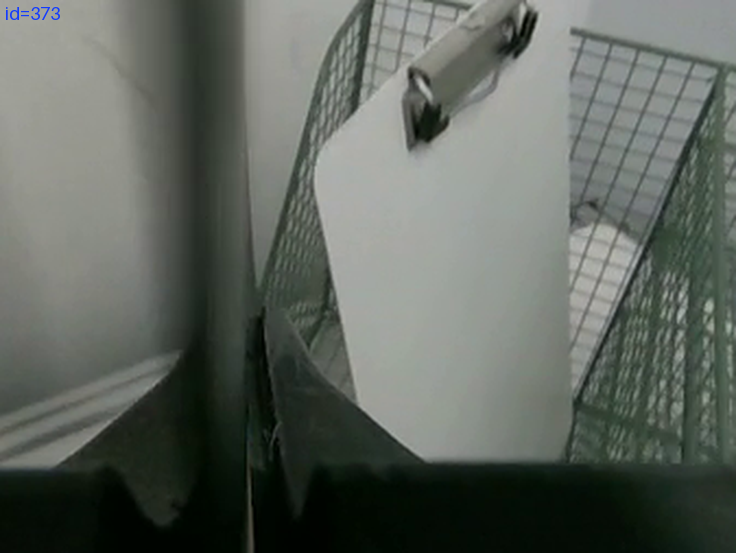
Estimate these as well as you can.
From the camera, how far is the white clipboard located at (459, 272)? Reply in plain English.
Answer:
I'd estimate 358 mm.
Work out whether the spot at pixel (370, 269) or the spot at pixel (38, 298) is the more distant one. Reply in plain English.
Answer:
The spot at pixel (38, 298), by depth.
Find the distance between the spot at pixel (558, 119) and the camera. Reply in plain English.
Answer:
It's roughly 428 mm from the lens.
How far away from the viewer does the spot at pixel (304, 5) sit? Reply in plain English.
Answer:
Roughly 572 mm.
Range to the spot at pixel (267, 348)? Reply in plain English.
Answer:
Close to 118 mm.
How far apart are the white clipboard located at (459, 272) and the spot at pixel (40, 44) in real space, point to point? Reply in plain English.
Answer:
I'd say 290 mm.
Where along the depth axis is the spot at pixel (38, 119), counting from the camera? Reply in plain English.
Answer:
It's roughly 503 mm from the lens.
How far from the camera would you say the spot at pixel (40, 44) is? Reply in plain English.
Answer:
About 474 mm.
